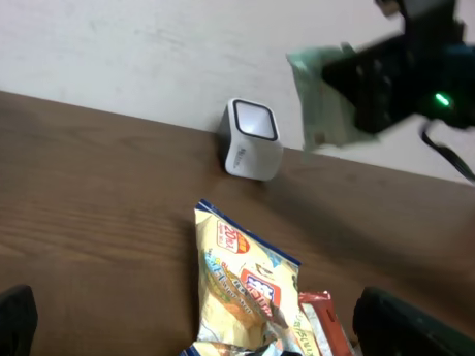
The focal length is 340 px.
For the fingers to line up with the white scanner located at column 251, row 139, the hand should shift eight centimetres right.
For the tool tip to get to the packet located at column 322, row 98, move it thirteen centimetres right, zero centimetres up and twenty-eight centimetres forward.
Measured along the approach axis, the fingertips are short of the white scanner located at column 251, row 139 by forty centimetres.
